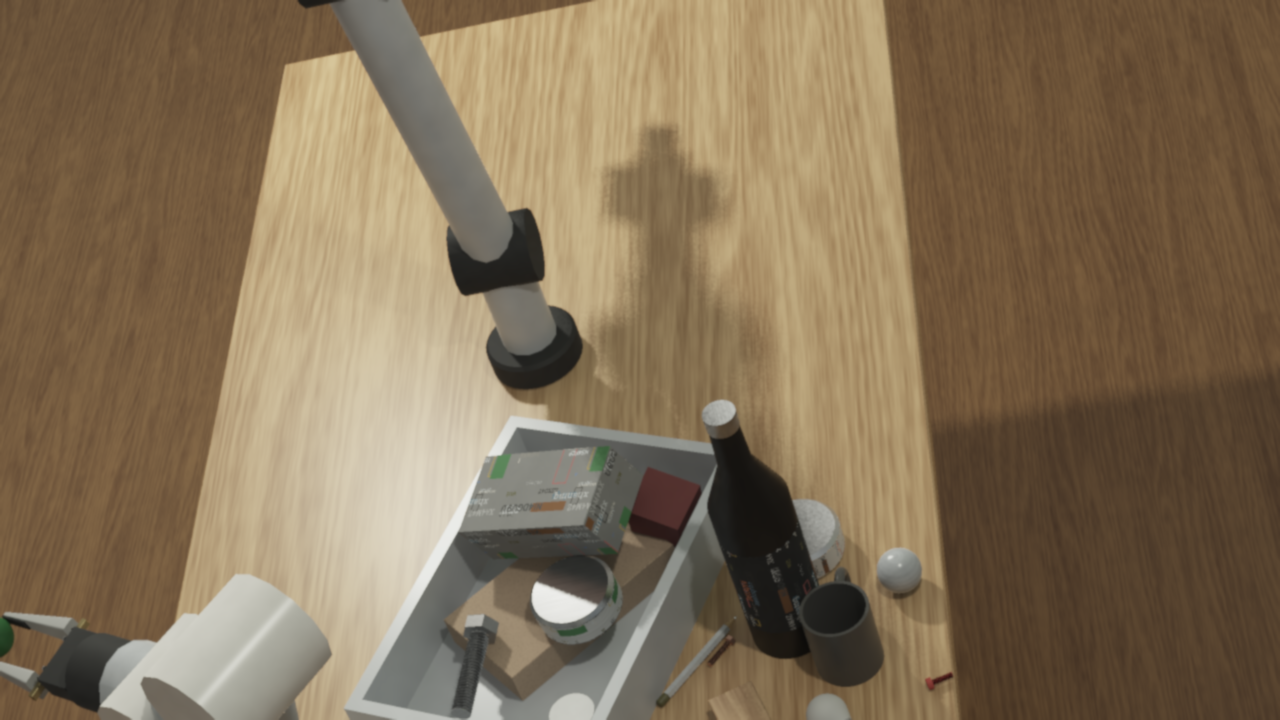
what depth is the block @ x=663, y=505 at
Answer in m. The depth of the block @ x=663, y=505 is 2.29 m.
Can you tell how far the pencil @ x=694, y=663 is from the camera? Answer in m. The range from the camera to the pencil @ x=694, y=663 is 2.23 m.
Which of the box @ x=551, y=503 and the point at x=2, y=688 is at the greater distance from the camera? Between the box @ x=551, y=503 and the point at x=2, y=688, the object deeper in the scene is the point at x=2, y=688.
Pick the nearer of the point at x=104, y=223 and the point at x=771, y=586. In this photo, of the point at x=104, y=223 and the point at x=771, y=586, the one closer to the camera is the point at x=771, y=586.
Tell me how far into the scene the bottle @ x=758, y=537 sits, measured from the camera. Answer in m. The bottle @ x=758, y=537 appears at a camera distance of 2.10 m.
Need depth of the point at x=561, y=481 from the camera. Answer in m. The range from the camera to the point at x=561, y=481 is 2.26 m.
